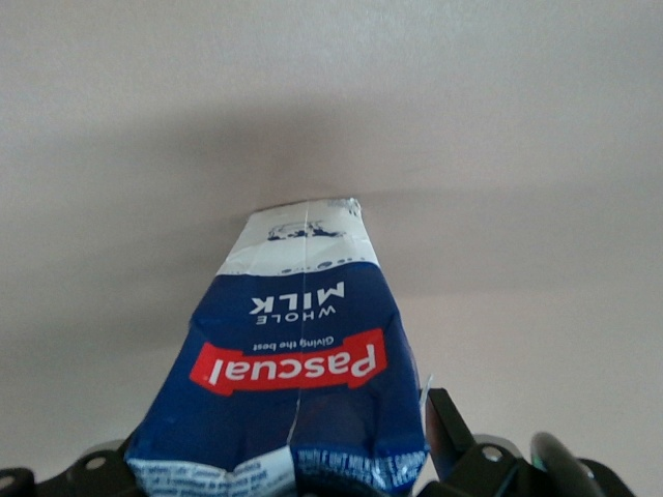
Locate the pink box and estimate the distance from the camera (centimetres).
No pink box in view
Please state the horizontal and vertical adjustment that aligns the gripper's axis with the milk @ <295, 352>.
Left: 0.1 centimetres and up: 3.3 centimetres
